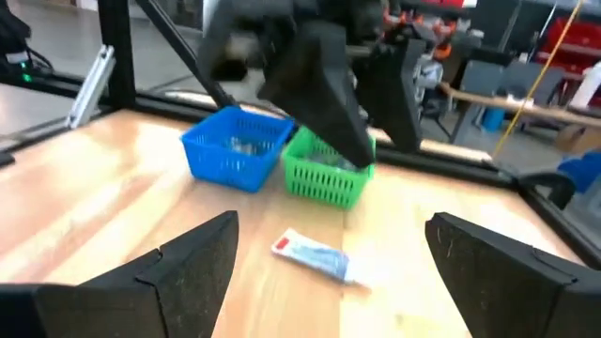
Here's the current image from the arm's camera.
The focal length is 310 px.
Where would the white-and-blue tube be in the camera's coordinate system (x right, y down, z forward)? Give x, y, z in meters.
(0.009, 0.083, 0.294)

